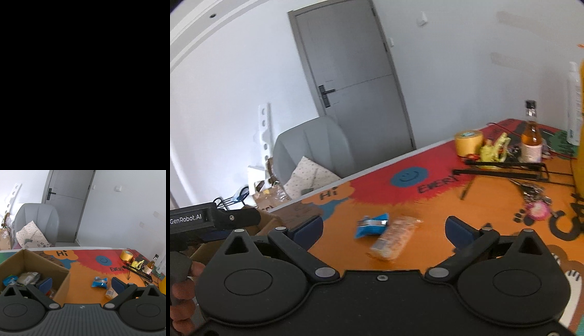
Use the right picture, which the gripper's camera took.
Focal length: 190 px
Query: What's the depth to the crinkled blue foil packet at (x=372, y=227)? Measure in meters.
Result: The depth is 0.314 meters.
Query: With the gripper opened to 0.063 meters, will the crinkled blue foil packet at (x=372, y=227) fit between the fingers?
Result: yes
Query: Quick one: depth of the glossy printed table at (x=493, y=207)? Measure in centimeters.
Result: The camera is 29.5 centimeters from the glossy printed table at (x=493, y=207).
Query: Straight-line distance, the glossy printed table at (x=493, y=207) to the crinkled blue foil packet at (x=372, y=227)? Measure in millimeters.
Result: Around 215 millimeters, point to point.
